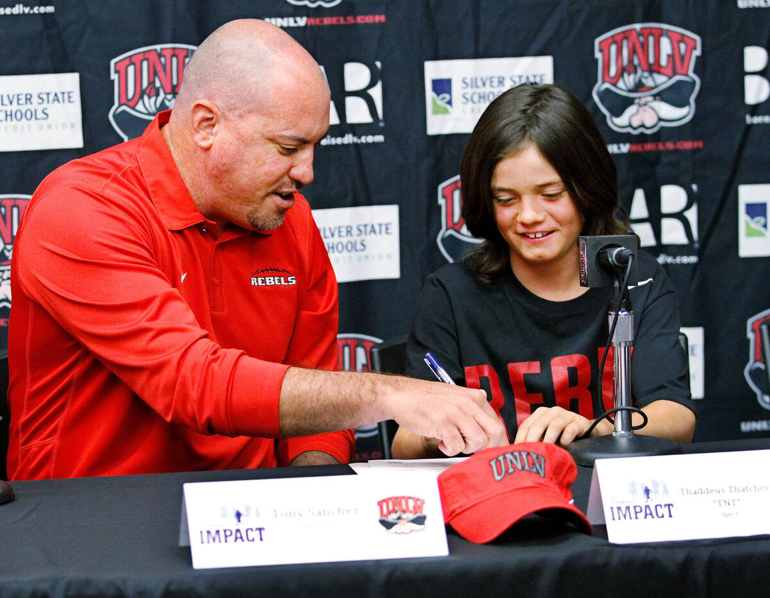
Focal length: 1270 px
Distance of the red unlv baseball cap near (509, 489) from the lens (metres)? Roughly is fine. approx. 1.27 metres
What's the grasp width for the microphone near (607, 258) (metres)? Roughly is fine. approx. 0.06 metres
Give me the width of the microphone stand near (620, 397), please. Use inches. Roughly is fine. approx. 4 inches
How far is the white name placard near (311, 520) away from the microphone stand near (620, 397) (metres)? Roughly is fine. approx. 0.45 metres
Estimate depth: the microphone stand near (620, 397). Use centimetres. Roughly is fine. approx. 151 centimetres
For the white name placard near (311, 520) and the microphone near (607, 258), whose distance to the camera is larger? the microphone
